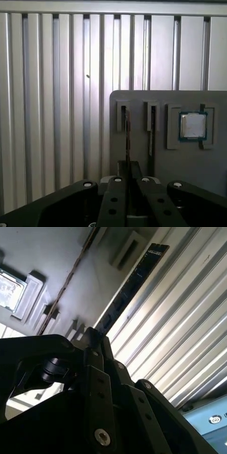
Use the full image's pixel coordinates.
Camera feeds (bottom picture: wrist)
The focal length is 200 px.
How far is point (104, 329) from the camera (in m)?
0.148
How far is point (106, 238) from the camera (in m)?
0.193
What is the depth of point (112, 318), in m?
0.143
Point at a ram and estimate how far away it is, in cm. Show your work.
Pixel: (133, 283)
Endpoints: (98, 330), (161, 244)
Size in the image = √((161 − 98)² + (330 − 244)²) = 107 px
Physical size ≈ 7.1 cm
Depth = focal length × physical size ÷ size in the image = 200 × 7.1 ÷ 107 = 13.3 cm
